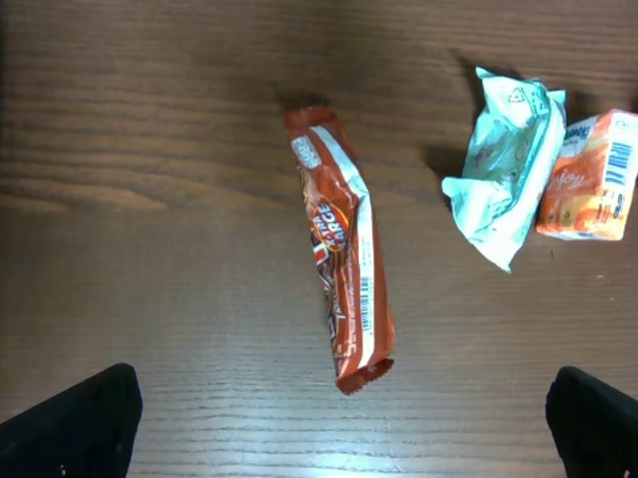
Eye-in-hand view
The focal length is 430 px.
Operator: What distance is there between the brown snack bar at x=344, y=287 and the small orange packet at x=593, y=175? Answer in a sentence.
Robot: The direct distance between the brown snack bar at x=344, y=287 and the small orange packet at x=593, y=175 works out to 16 centimeters.
Operator: What distance is there between the point at x=9, y=333 and the teal packet at x=505, y=167? Answer in a sentence.
Robot: The direct distance between the point at x=9, y=333 and the teal packet at x=505, y=167 works out to 32 centimeters.
Operator: What distance is there between the point at x=328, y=32 and the point at x=269, y=239? Answer in a sentence.
Robot: The direct distance between the point at x=328, y=32 and the point at x=269, y=239 works out to 14 centimeters.
Operator: What distance is there between the point at x=447, y=53 and the point at x=467, y=291? Answer in a sentence.
Robot: The direct distance between the point at x=447, y=53 and the point at x=467, y=291 works out to 16 centimeters.
Operator: What distance is there between the point at x=489, y=260 and the point at x=148, y=227? Answer in a sentence.
Robot: The direct distance between the point at x=489, y=260 and the point at x=148, y=227 works out to 22 centimeters.
